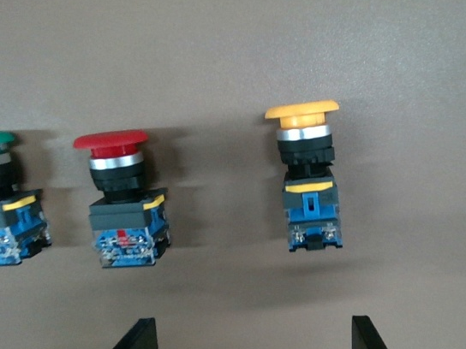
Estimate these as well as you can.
On the horizontal interval spanning the centers of the yellow cap at (307, 115) and the red-capped button at (111, 144), which end, left or right, is the red-capped button at (111, 144) at? left
Would sliding the red-capped button at (111, 144) a little rightward in the image bring it nearer to the yellow cap at (307, 115)? yes
